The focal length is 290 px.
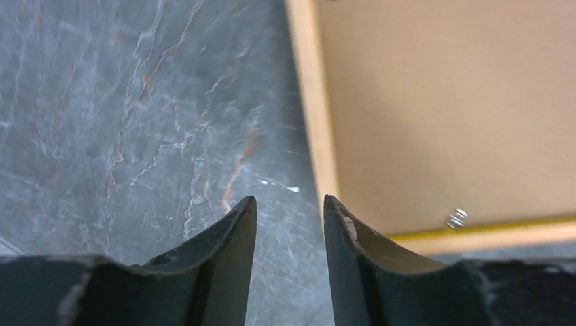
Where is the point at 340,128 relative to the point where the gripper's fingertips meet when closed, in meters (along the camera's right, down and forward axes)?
(0.036, -0.044, 0.061)

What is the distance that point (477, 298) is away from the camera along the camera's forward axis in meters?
0.031

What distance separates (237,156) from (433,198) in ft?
0.498

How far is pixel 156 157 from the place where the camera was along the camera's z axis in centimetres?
23.3

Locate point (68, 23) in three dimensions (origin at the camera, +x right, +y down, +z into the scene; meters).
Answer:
(-0.156, -0.098, 0.202)

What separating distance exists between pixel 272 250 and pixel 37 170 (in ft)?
0.689

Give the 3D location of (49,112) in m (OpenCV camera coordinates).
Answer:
(-0.189, -0.040, 0.226)

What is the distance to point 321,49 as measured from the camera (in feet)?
0.633

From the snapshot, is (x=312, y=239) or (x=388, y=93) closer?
(x=388, y=93)

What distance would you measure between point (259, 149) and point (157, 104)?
0.083 meters

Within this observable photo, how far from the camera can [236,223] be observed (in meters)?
0.102

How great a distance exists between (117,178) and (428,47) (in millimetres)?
255

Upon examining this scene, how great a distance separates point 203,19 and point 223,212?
0.147 metres

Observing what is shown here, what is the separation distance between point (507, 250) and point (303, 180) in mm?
169

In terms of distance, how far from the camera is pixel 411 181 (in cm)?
21.6

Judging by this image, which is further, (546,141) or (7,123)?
(7,123)

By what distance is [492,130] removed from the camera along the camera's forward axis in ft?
0.656

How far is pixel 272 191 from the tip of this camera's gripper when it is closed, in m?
0.089

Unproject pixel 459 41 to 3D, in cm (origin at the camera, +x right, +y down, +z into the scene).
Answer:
(10.6, -7.8, 18.5)

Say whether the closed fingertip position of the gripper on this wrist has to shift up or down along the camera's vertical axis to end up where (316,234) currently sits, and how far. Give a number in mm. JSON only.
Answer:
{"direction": "down", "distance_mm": 41}

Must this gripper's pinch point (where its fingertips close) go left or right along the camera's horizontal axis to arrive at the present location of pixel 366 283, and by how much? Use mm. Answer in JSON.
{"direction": "right", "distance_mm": 17}

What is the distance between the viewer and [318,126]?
204 mm

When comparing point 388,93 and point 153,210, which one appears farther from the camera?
point 153,210

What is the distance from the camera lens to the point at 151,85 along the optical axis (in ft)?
0.700

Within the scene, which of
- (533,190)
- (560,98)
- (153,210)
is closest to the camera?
(560,98)

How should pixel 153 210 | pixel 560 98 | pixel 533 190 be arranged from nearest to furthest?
pixel 560 98 → pixel 533 190 → pixel 153 210

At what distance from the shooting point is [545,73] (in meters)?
0.185
